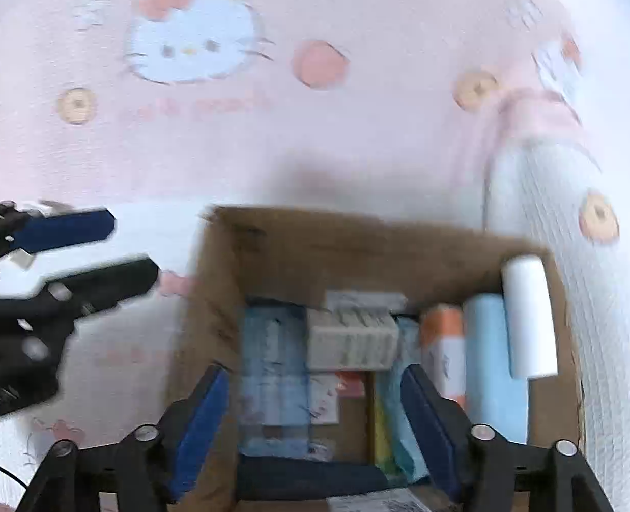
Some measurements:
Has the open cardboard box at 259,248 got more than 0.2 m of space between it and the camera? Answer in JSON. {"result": true}
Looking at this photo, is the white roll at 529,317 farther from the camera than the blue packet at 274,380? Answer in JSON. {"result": false}
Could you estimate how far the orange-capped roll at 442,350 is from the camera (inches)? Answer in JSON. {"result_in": 11.4}
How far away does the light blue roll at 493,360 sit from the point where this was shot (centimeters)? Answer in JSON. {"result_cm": 25.5}
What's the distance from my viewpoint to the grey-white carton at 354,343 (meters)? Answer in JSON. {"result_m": 0.311}
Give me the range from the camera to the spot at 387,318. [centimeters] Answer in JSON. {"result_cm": 32.5}
